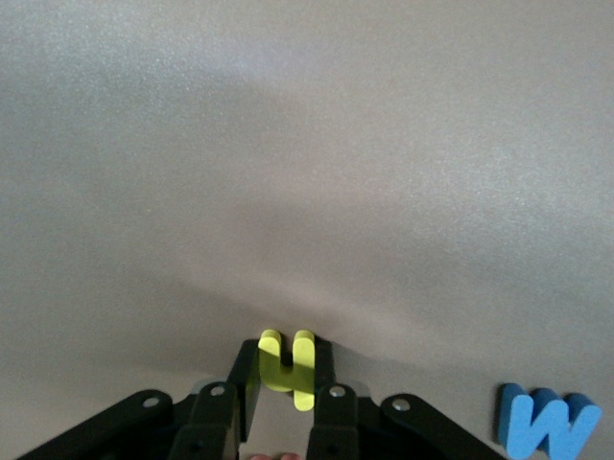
Query: Need depth of the tabletop at column 307, row 144 from the camera.
Result: ~13.8 centimetres
Query: Can you tell how far point column 73, row 172 is from the camera?
Result: ~14.0 centimetres
Query: please estimate depth for point column 529, row 283
Result: ~15.0 centimetres
Query: Need depth of point column 471, row 222 from the camera.
Result: ~14.5 centimetres
Query: How far into the scene is point column 571, row 94, counting from the camera?
Result: ~13.5 centimetres
Query: Which is the more distant of point column 390, row 370 and point column 391, row 57?
Result: point column 390, row 370
Query: Please determine how far apart point column 471, row 222 and the tabletop at column 307, row 144 are.
Result: ~7.1 centimetres
